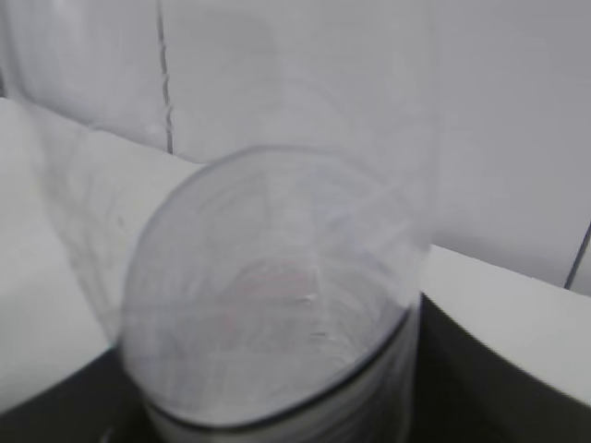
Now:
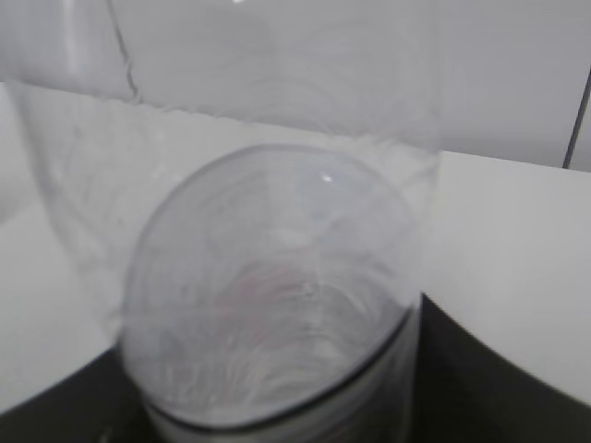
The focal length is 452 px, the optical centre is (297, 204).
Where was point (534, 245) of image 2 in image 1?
[531, 364]
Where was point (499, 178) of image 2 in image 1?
[503, 289]
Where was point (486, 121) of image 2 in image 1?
[496, 232]
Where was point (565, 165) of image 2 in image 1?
[566, 286]
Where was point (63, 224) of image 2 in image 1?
[89, 271]
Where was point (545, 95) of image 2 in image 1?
[553, 219]
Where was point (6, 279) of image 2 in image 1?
[30, 319]
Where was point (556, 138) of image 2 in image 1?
[560, 259]
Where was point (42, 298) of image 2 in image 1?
[63, 345]
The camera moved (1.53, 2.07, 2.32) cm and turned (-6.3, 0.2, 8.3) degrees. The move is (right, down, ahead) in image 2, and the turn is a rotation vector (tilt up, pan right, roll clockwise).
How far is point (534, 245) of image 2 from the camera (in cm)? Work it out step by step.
Match in image 1: (531, 364)
Lens distortion: small
With the camera's turn undone = (531, 364) rotated by (6.3, -0.2, -8.3) degrees = (539, 276)
Shift in y = 276 − 245 = 31 px
Pixels from centre = 276 − 204 = 72 px
Depth = (focal length × move down − pixels from centre × move ahead) / shift = (452 × 2.07 − 72 × 2.32) / 31 = (935.64 − 167.04) / 31 = 768.6 / 31 = 24.8 cm
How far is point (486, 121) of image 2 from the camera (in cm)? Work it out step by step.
Match in image 1: (496, 232)
Lens distortion: small
With the camera's turn undone = (496, 232) rotated by (6.3, -0.2, -8.3) degrees = (493, 153)
Shift in y = 153 − 121 = 32 px
Pixels from centre = 153 − 204 = -51 px
Depth = (focal length × move down − pixels from centre × move ahead) / shift = (452 × 2.07 − (-51) × 2.32) / 32 = (935.64 − (-118.32)) / 32 = 1053.96 / 32 = 32.9 cm
